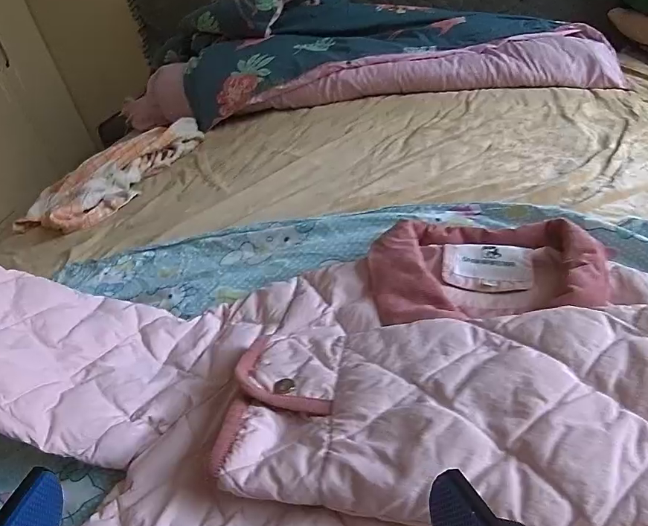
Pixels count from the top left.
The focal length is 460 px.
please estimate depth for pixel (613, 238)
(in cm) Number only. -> 44.6
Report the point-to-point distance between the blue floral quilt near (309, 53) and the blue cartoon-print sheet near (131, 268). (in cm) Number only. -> 82.9
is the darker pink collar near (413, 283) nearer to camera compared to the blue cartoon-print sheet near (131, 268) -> yes
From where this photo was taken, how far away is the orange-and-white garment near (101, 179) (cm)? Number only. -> 100.6
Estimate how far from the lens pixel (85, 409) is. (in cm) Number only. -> 32.0
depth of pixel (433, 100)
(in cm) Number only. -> 102.6
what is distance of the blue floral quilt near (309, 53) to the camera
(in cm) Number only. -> 117.0
